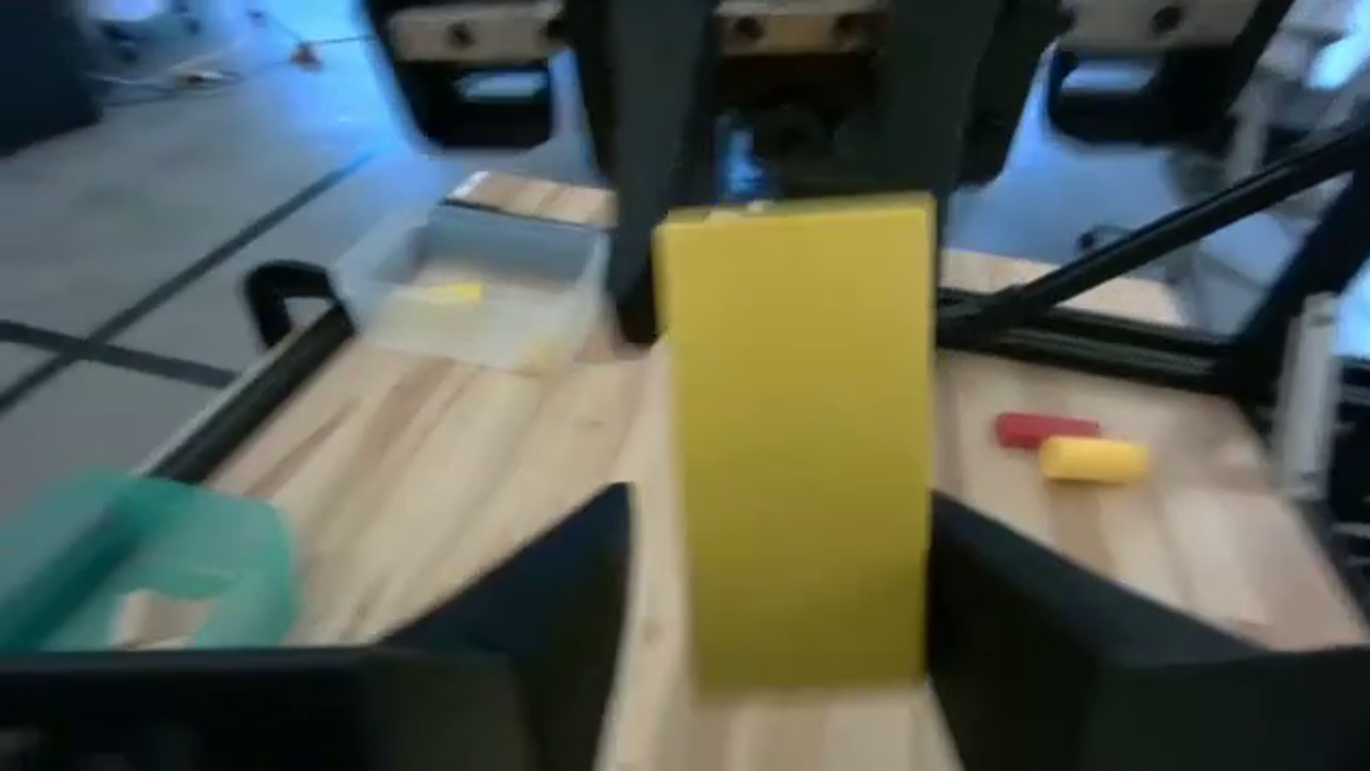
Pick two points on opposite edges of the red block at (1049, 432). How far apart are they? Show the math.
True size ≈ 7.8 cm
Edges: (993, 428), (1098, 436)
Apparent size = √((1098 − 993)² + (436 − 428)²) = 105 px
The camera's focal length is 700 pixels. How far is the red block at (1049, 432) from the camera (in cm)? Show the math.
Distance from the camera = focal length × true size / apparent size = 700 × 7.8 / 105 = 52.0 cm
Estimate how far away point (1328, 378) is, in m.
0.511
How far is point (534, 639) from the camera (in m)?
0.062
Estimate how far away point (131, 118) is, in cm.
283.3
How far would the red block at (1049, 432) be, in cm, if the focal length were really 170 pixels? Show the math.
Distance from the camera = focal length × true size / apparent size = 170 × 7.8 / 105 = 12.6 cm
